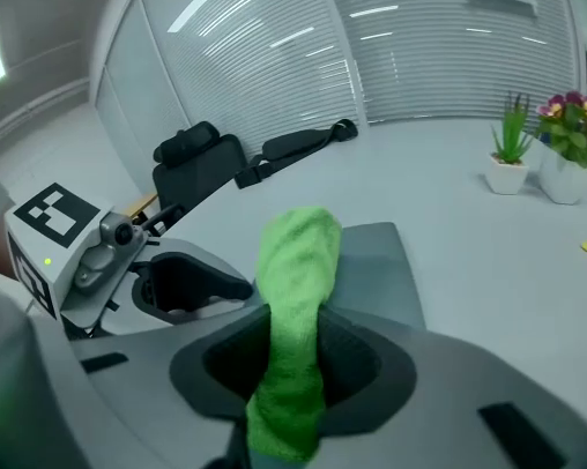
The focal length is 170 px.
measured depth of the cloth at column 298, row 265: 109 millimetres
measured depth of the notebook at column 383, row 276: 132 millimetres
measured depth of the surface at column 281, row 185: 390 millimetres
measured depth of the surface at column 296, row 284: 104 millimetres
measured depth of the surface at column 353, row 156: 398 millimetres
